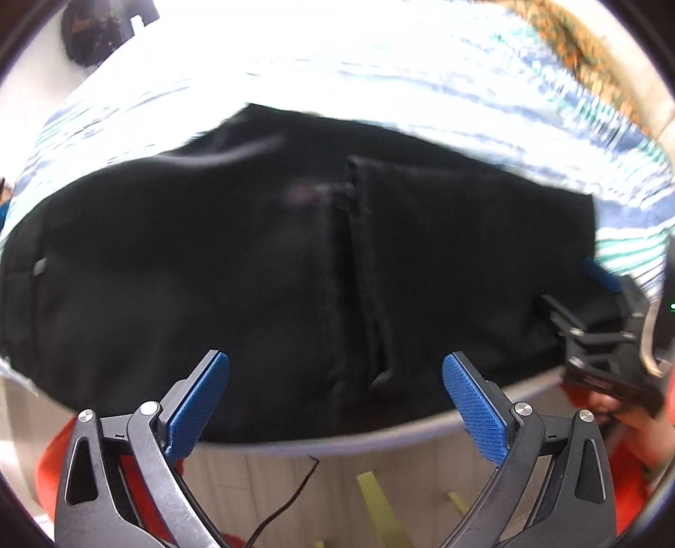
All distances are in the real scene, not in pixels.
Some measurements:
point-to-point distance the spot at pixel <230, 473>–the spot at pixel <398, 179> ... 620 mm
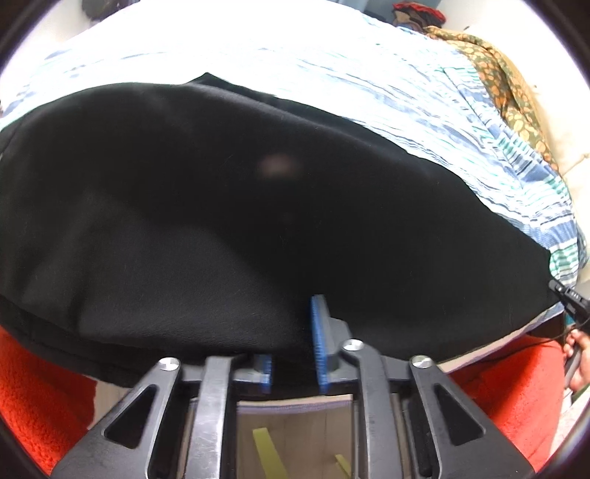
point-to-point distance the spot at pixel <334, 59>–the spot at pixel <219, 193> ... 410 mm
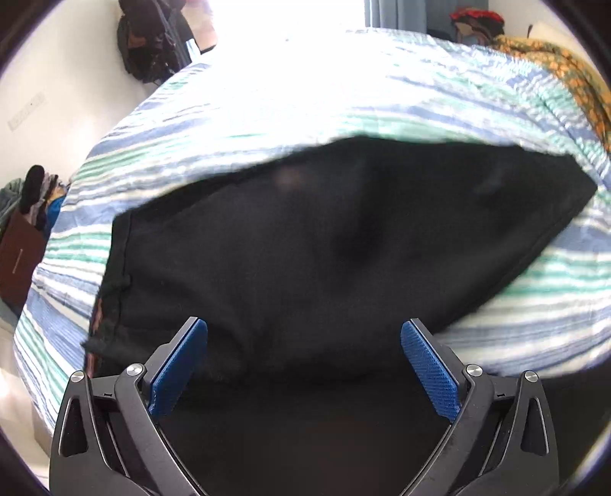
point-to-point distance the spot at pixel <117, 255>–the spot at pixel <131, 255> ... 25 mm
